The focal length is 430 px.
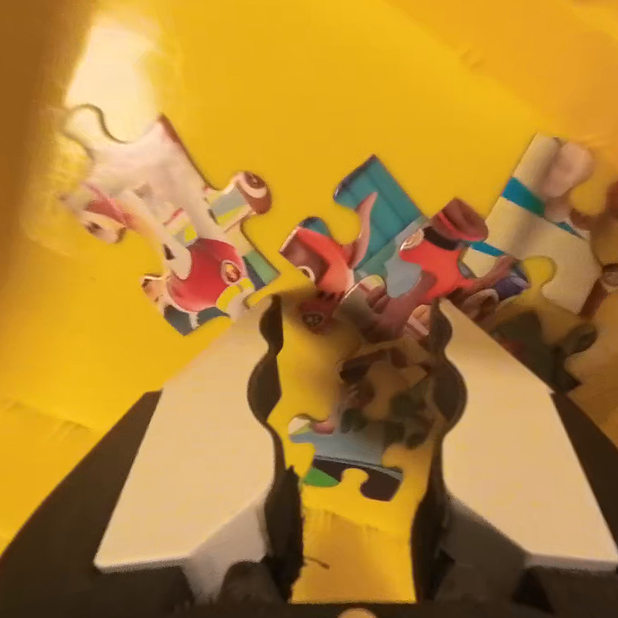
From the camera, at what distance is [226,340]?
113mm

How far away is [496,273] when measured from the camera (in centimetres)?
14.6

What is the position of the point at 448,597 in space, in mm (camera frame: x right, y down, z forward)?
(19, 39, 52)

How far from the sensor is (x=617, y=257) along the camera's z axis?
0.141 meters

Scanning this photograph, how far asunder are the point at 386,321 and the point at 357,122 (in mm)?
66

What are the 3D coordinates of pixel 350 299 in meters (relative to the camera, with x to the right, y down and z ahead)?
(0.016, -0.002, 0.154)

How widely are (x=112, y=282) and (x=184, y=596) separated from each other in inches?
4.76

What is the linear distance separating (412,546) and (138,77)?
8.46 inches

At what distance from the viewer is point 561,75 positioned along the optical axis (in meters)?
0.104

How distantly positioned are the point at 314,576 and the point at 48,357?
133 mm

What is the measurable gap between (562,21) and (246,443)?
4.13 inches

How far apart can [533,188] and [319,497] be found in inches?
6.07

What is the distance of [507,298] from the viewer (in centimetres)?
15.0

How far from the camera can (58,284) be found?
161 millimetres

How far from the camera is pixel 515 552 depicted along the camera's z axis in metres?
0.057

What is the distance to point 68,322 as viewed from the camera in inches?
6.54

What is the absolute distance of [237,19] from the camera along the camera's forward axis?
128 millimetres

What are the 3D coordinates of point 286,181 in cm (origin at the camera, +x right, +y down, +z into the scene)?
(-0.6, -3.9, 14.2)
